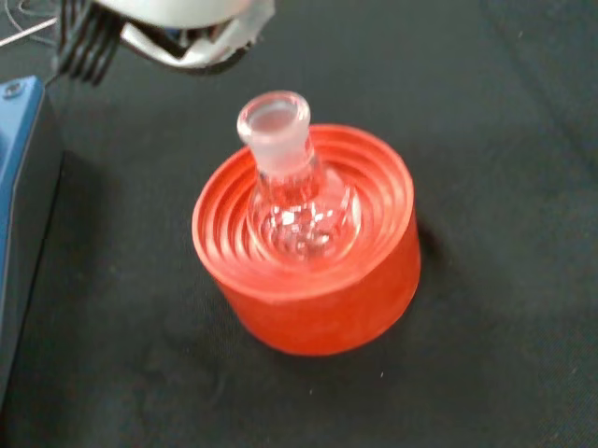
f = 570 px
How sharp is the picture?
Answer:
Slightly soft and blurry.
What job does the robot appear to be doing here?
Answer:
It seems to be getting ready to pick up or having just placed a glass flask in its holder.
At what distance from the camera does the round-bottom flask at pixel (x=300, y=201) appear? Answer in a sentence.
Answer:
From where the picture was taken, the round-bottom flask at pixel (x=300, y=201) is about 229 mm away.
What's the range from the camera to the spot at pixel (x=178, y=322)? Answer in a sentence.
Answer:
The range from the camera to the spot at pixel (x=178, y=322) is 276 mm.
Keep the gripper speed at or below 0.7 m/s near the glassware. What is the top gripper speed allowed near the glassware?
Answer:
The top gripper speed allowed is 0.7 m/s.
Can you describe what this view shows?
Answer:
A small clear glass flask sits in a round red-orange holder with stepped rings inside, on a dark surface. Part of a blue and black object is visible at the left edge, and some white and black equipment with cables hangs in at the top.
